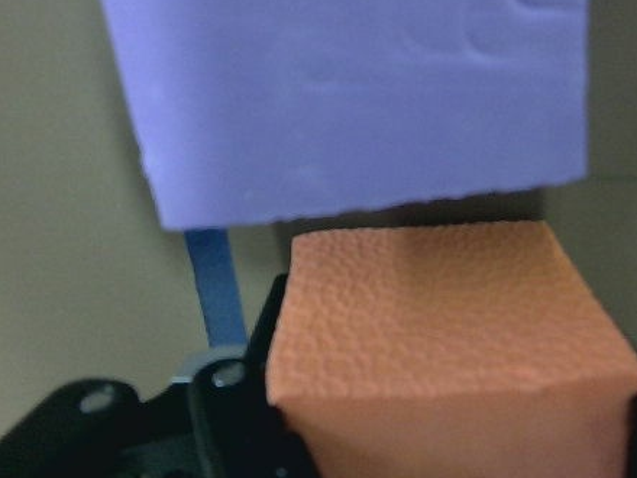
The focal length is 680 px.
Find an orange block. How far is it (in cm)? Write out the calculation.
Pixel: (448, 358)
Endpoints: (270, 355), (636, 355)
Size in the image = 636 − 270 = 366 px
Real size ≈ 5.9 cm
Distance = focal length × real size ÷ size in the image = 680 × 5.9 ÷ 366 = 11.0 cm
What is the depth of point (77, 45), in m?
0.147
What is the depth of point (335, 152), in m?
0.088
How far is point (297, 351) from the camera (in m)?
0.110
